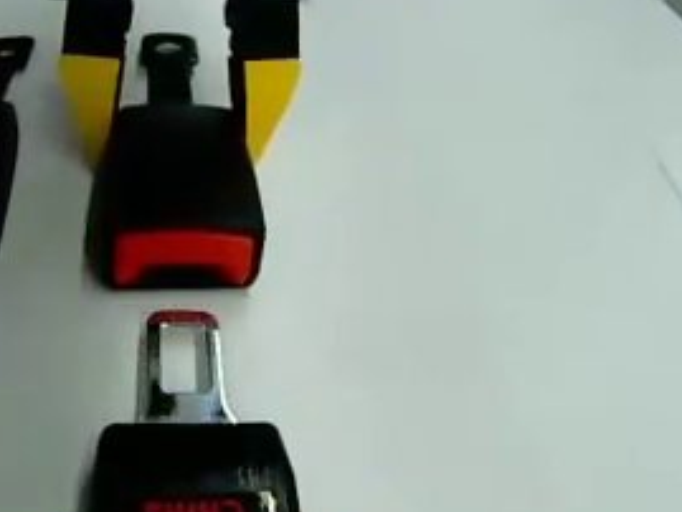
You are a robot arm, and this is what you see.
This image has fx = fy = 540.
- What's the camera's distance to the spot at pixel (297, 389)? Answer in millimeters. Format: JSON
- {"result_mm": 170}
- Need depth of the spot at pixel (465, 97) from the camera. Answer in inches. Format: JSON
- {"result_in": 12.5}
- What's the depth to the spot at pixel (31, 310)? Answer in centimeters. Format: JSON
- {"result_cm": 15.5}
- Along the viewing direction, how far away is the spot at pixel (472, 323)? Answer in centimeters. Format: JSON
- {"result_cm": 21.1}
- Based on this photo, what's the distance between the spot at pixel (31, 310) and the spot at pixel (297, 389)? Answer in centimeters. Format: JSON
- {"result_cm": 9.2}
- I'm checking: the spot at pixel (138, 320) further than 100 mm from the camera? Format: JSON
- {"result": true}
